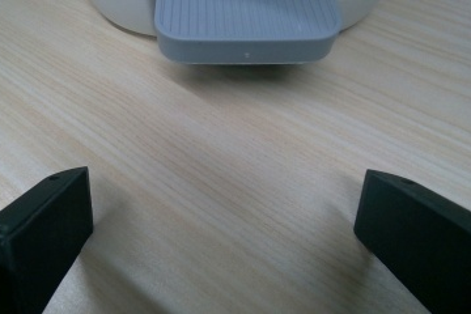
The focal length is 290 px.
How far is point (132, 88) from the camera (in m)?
0.127
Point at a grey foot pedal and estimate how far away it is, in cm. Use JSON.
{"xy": [215, 32], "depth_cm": 9.8}
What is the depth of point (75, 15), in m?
0.150
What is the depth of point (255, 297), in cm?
8.9
